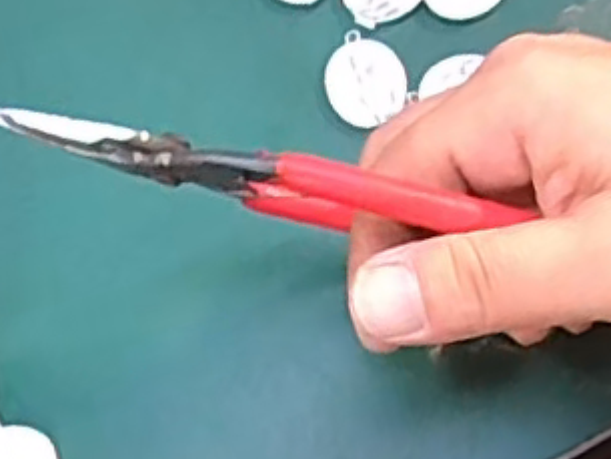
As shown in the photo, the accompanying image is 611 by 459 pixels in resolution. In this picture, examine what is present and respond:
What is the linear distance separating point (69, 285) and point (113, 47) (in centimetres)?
6.9

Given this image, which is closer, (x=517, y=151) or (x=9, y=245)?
(x=517, y=151)

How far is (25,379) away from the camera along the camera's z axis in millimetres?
288

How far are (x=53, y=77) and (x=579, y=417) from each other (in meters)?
0.169

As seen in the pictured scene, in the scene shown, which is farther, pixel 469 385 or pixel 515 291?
pixel 469 385

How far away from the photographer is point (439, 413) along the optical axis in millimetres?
279

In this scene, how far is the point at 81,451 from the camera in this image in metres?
0.281

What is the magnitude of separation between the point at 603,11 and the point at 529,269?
0.126 m

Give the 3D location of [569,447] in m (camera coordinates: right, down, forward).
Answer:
(0.067, 0.055, 0.277)

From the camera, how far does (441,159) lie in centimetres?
22.9

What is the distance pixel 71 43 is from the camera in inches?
12.38

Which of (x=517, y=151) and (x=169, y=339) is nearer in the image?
(x=517, y=151)

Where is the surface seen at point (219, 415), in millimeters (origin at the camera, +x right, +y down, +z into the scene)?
(-22, 47, 283)

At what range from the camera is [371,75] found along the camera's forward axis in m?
0.303

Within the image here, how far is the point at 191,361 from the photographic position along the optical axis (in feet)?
0.941

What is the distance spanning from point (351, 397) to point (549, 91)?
0.338ft

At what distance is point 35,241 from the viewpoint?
0.300m

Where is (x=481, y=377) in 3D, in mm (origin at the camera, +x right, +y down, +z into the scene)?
(45, 38, 282)

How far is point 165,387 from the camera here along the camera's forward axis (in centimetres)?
28.5

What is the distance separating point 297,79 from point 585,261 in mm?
126

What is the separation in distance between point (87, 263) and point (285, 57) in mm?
78
